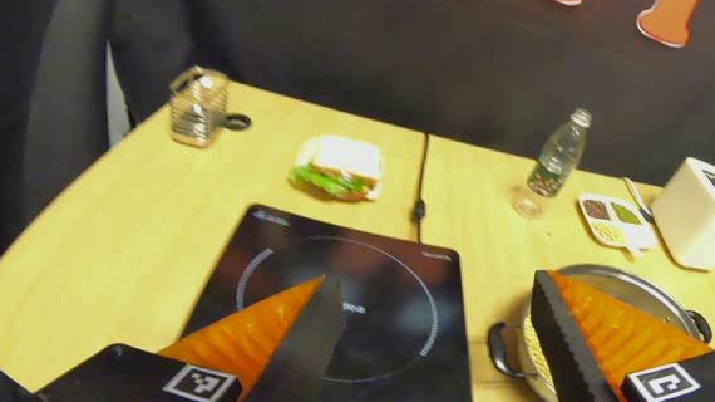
Prompt: What distance is the spot at pixel [393, 142] from the camera at?
Response: around 28.6 in

Prompt: What distance is the spot at pixel [585, 367] from the camera at?
Response: around 3.5 in

Prompt: What distance is the spot at pixel [609, 137] from the camera at?
Response: around 28.5 in

